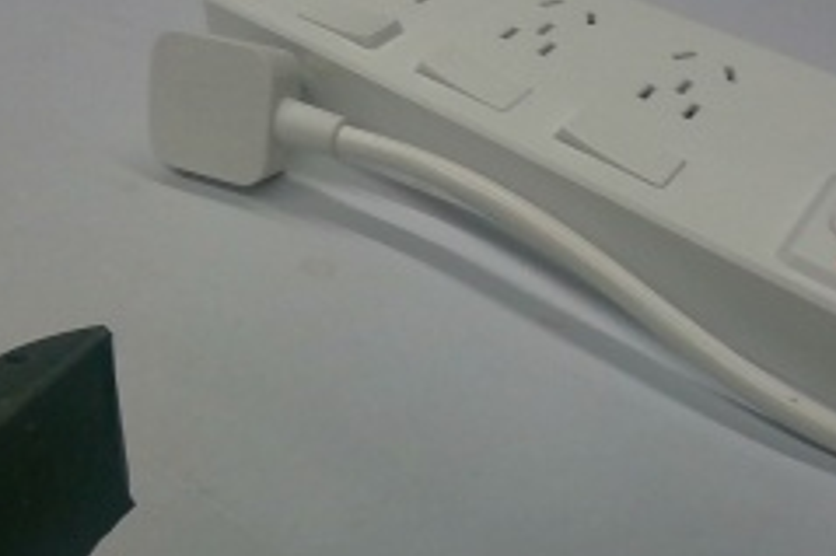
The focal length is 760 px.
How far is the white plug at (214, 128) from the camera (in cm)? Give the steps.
Physical size ≈ 3.6 cm
Endpoints: (207, 178), (228, 40)
Size in pixels = √((228 − 207)² + (178 − 40)²) = 140 px
Distance from the camera = focal length × physical size ÷ size in pixels = 760 × 3.6 ÷ 140 = 19.5 cm
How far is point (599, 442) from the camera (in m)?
0.159
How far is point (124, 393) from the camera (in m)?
0.163
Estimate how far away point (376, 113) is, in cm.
20.6
